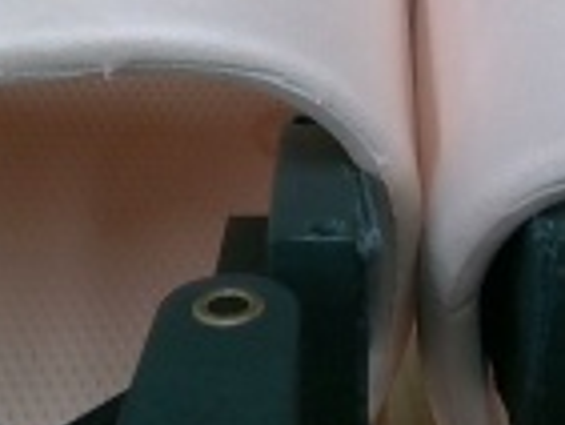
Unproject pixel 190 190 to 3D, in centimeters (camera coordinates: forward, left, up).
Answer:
(17.6, 1.8, 0.5)

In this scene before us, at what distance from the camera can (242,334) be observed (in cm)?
6.8

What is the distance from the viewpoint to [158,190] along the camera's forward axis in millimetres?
177

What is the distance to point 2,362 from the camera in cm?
15.8

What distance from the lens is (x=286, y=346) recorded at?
66mm

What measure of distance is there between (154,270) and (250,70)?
9.2 cm

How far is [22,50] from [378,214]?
38 millimetres

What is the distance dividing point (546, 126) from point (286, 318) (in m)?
0.031

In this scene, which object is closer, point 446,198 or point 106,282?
point 446,198

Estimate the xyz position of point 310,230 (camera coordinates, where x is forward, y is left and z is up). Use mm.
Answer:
(79, -3, -1)

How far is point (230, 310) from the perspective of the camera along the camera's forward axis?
0.241 ft

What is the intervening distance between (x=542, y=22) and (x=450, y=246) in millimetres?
26

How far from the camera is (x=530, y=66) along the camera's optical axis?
0.086 metres

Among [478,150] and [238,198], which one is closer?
[478,150]

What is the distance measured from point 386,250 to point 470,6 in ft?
0.102

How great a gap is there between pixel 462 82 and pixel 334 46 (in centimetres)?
1.5

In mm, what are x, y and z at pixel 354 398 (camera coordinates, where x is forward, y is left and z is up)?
(84, -7, -17)

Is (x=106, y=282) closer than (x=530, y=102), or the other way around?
(x=530, y=102)

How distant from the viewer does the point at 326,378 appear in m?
0.082

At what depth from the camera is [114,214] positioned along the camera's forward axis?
17.6 centimetres

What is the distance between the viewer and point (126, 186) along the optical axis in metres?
0.178
